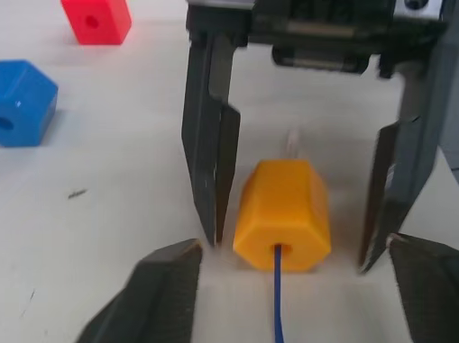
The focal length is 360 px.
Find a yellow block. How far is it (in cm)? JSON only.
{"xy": [282, 227], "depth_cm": 10.7}
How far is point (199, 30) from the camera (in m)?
0.115
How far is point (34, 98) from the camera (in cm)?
16.2
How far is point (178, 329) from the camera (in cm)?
7.2
